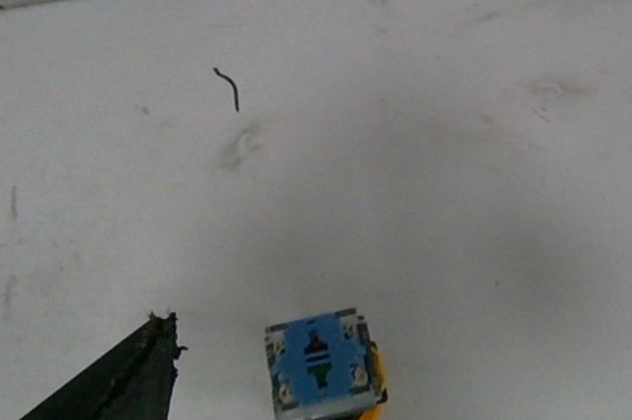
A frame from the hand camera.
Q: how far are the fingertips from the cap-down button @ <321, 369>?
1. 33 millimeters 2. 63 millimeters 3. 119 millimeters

3

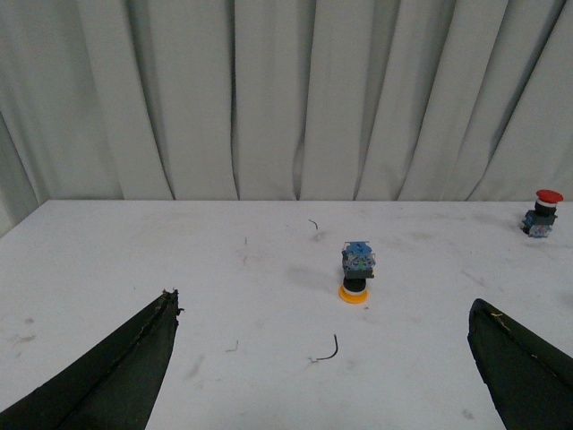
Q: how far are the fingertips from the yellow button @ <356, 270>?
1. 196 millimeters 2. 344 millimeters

2

